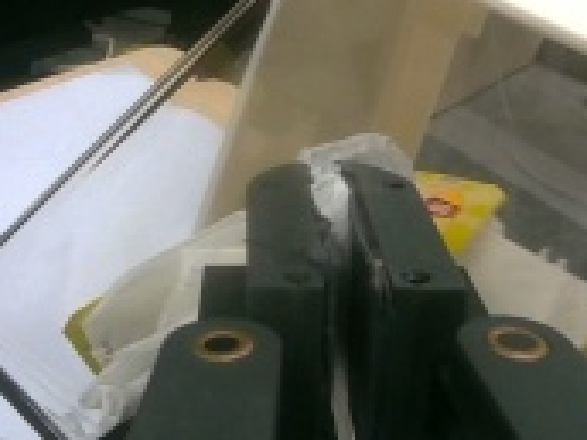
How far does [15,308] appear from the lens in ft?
0.416

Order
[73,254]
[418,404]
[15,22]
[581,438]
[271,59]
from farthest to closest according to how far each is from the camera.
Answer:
[15,22]
[271,59]
[73,254]
[418,404]
[581,438]

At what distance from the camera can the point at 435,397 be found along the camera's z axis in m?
0.081

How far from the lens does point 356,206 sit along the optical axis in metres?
0.096

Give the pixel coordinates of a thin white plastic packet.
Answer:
(349, 158)

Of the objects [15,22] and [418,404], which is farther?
[15,22]

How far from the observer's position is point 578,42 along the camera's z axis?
0.119m

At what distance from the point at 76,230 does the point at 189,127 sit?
0.107 ft

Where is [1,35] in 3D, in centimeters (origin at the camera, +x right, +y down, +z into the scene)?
(-44.6, -28.1, 109.3)

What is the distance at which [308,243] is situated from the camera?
0.091 meters

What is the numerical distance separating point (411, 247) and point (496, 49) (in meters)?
0.119

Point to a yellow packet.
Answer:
(459, 202)

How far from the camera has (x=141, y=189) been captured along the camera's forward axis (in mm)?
145

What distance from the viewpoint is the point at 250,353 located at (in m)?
0.071

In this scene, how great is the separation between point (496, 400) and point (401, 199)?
37 mm

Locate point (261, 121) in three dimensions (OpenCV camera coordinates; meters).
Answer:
(-0.007, -0.022, 0.164)

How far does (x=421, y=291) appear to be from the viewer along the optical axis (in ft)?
0.255

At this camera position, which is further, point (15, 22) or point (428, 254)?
point (15, 22)
